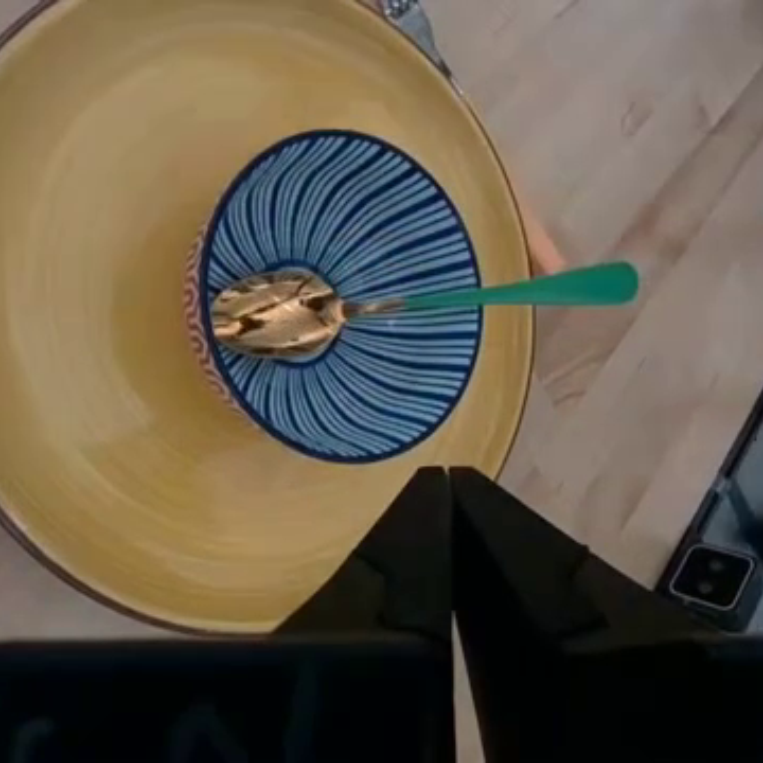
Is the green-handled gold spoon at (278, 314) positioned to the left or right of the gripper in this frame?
left
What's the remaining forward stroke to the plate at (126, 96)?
180 millimeters
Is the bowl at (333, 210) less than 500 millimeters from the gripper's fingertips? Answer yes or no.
yes
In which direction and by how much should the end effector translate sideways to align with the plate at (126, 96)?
left by 109 millimeters
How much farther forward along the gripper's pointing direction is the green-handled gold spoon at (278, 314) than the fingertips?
178 millimeters
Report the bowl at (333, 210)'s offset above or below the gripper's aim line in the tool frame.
up by 28 millimeters
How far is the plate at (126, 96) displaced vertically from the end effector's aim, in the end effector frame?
up by 71 millimeters
